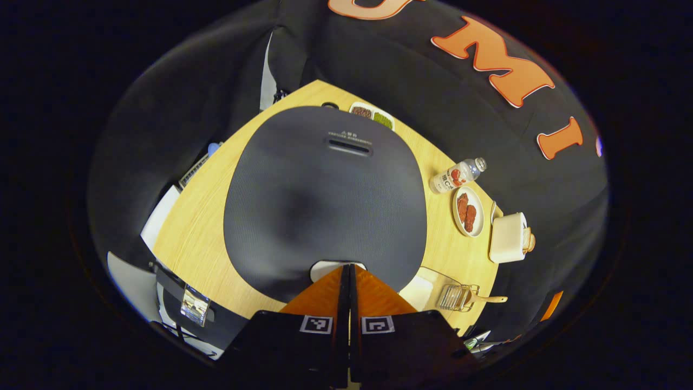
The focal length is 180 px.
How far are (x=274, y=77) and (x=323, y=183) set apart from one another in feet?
3.132

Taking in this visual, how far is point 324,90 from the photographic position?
1.691ft

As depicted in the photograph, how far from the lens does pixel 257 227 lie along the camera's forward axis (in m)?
0.138

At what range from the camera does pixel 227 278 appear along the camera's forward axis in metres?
0.238

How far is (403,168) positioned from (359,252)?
124mm

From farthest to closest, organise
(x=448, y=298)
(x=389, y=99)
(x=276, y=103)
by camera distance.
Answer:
(x=389, y=99)
(x=276, y=103)
(x=448, y=298)

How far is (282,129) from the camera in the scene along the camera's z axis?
0.171m

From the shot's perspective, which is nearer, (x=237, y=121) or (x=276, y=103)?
(x=276, y=103)

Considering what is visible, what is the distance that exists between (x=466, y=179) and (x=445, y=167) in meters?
0.215

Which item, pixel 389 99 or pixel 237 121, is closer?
pixel 389 99

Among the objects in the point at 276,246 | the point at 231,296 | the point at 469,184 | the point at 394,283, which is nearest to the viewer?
the point at 276,246

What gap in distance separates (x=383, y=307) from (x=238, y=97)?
1.048 m

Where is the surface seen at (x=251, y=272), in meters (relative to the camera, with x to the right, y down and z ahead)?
(-0.087, 0.077, 0.127)

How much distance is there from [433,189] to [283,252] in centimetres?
48.7

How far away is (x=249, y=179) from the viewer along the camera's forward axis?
0.479 ft

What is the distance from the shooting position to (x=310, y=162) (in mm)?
169

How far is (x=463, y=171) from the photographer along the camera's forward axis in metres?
0.383

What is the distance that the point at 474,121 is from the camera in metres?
0.421

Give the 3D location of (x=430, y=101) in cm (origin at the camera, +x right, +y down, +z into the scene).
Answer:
(29.0, -37.9, 45.9)

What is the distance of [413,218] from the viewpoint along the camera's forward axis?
18.9 cm

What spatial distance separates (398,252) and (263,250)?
0.443 ft

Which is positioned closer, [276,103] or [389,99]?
[276,103]

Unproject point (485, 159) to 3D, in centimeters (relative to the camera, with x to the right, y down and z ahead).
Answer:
(55.1, -17.2, 51.0)
